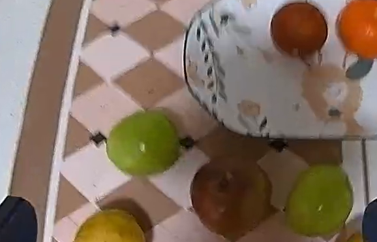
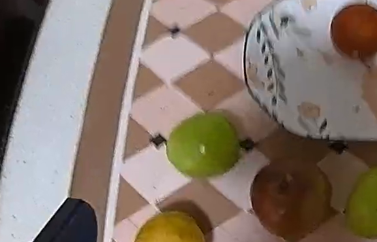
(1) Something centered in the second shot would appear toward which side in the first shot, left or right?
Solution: left
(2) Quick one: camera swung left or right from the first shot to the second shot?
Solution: left
